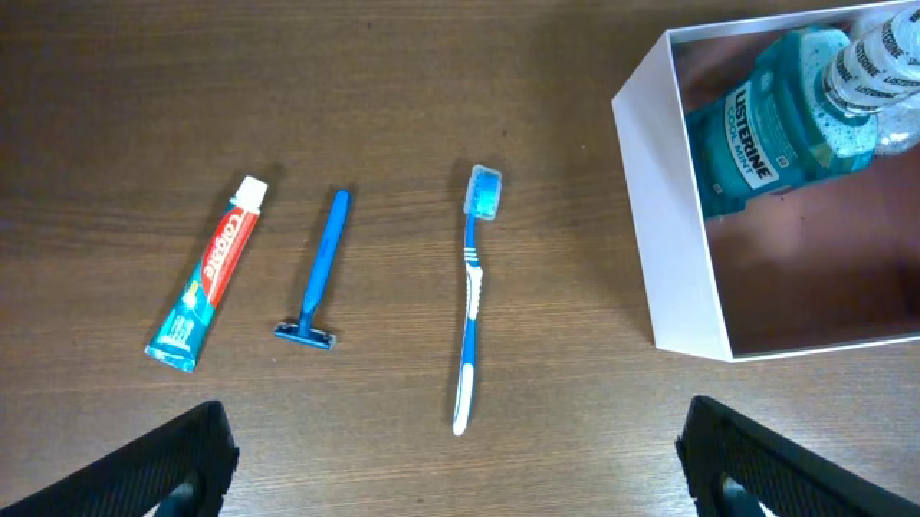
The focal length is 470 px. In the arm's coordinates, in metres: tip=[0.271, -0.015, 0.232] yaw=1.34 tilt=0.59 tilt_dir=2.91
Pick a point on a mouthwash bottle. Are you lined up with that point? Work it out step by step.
Mouthwash bottle: at (784, 135)
Spot straight below the gripper: (460, 351)
Offset right in the image ≈ 0.160 m
Offset up in the image ≈ 0.113 m
Image right, in the arm's axes = (cos(yaw), sin(yaw)) = (cos(1.34), sin(1.34)) = (0.229, 0.973)
Image up, in the arm's axes = (-sin(yaw), cos(yaw)) = (-0.973, 0.229)
Move = offset right × image right + offset up × image up = 0.160 × (0.229, 0.973) + 0.113 × (-0.973, 0.229) = (-0.073, 0.182) m
Goal = tip + move = (0.271, -0.015) + (-0.073, 0.182) = (0.198, 0.167) m
Length of the move = √((-0.073)² + 0.182²) = 0.196 m
Lined up (within 0.02 m)? 0.196 ≥ 0.02, so no
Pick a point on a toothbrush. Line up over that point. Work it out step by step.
Toothbrush: at (483, 188)
Spot straight below the gripper: (460, 351)
Offset right in the image ≈ 0.016 m
Offset up in the image ≈ 0.115 m
Image right, in the arm's axes = (cos(yaw), sin(yaw)) = (cos(1.34), sin(1.34)) = (0.229, 0.973)
Image up, in the arm's axes = (-sin(yaw), cos(yaw)) = (-0.973, 0.229)
Move = offset right × image right + offset up × image up = 0.016 × (0.229, 0.973) + 0.115 × (-0.973, 0.229) = (-0.108, 0.042) m
Goal = tip + move = (0.271, -0.015) + (-0.108, 0.042) = (0.163, 0.027) m
Length of the move = √((-0.108)² + 0.042²) = 0.116 m
Lined up to begin with (within 0.02 m)? 0.116 ≥ 0.02, so no
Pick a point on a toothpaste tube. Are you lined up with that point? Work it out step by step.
Toothpaste tube: at (174, 346)
Spot straight below the gripper: (460, 351)
Offset right in the image ≈ -0.197 m
Offset up in the image ≈ 0.003 m
Image right, in the arm's axes = (cos(yaw), sin(yaw)) = (cos(1.34), sin(1.34)) = (0.229, 0.973)
Image up, in the arm's axes = (-sin(yaw), cos(yaw)) = (-0.973, 0.229)
Move = offset right × image right + offset up × image up = -0.197 × (0.229, 0.973) + 0.003 × (-0.973, 0.229) = (-0.048, -0.191) m
Goal = tip + move = (0.271, -0.015) + (-0.048, -0.191) = (0.223, -0.206) m
Length of the move = √((-0.048)² + (-0.191)²) = 0.197 m
Lined up (within 0.02 m)? 0.197 ≥ 0.02, so no
